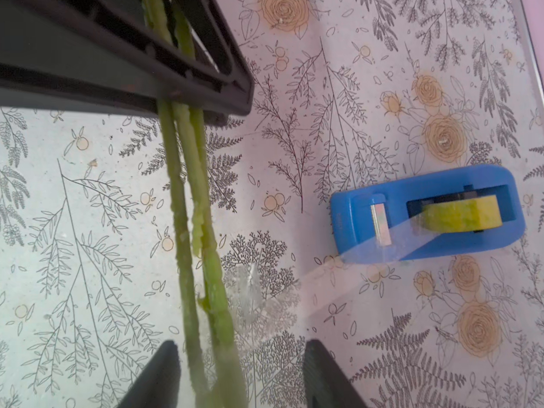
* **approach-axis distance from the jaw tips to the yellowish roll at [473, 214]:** 4 in.
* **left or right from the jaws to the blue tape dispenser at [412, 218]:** Right.
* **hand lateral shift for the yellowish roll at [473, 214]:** 6 in to the right.
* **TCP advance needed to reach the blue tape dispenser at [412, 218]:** 4 in.
